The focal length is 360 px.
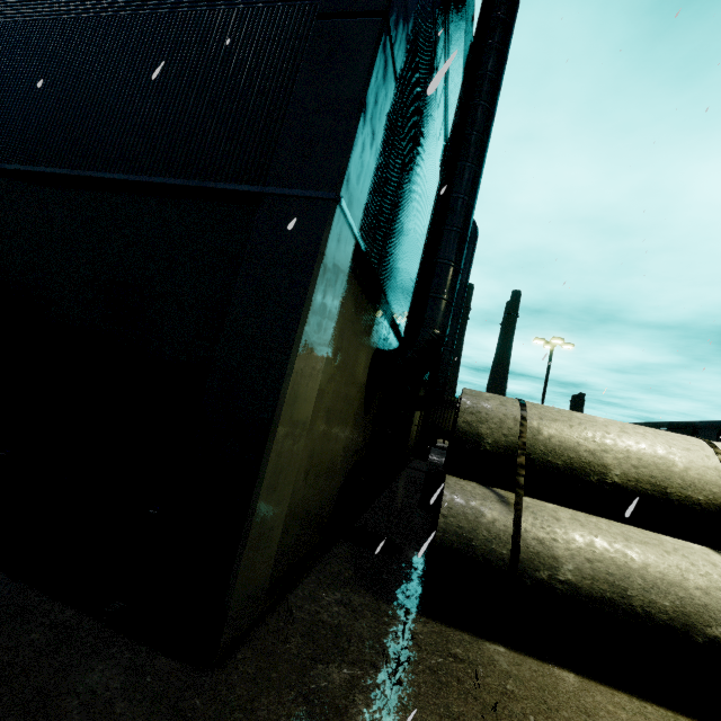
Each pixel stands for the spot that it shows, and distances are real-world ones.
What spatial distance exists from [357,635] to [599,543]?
379cm

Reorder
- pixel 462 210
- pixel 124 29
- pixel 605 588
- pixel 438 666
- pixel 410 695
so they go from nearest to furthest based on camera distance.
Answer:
pixel 410 695 → pixel 438 666 → pixel 605 588 → pixel 124 29 → pixel 462 210

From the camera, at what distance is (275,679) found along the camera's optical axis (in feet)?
11.8

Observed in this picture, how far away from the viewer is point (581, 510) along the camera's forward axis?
637 cm

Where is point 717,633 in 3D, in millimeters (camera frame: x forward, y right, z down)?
(4668, 4617, 3537)

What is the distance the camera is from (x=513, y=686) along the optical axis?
14.3 ft

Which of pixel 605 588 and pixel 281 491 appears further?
pixel 605 588

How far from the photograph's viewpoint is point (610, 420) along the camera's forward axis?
684 cm

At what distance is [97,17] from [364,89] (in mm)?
5344

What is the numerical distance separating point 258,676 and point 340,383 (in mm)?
4001

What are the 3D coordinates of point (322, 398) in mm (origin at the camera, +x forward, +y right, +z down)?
(5680, -595, 595)

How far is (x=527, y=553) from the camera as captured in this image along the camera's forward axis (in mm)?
5344

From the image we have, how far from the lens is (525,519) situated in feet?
18.6

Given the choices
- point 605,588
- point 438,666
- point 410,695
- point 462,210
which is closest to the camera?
point 410,695

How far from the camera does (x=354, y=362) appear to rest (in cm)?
699

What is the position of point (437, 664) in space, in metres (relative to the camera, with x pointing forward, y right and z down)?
(4.43, 0.95, 3.73)

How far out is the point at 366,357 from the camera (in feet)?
25.8

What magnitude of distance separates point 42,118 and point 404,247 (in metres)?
7.31

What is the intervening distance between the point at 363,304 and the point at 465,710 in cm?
570

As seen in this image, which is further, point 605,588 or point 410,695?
point 605,588

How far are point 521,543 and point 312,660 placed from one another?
3.33m

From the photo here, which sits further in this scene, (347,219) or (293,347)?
(347,219)

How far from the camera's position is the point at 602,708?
4.36m
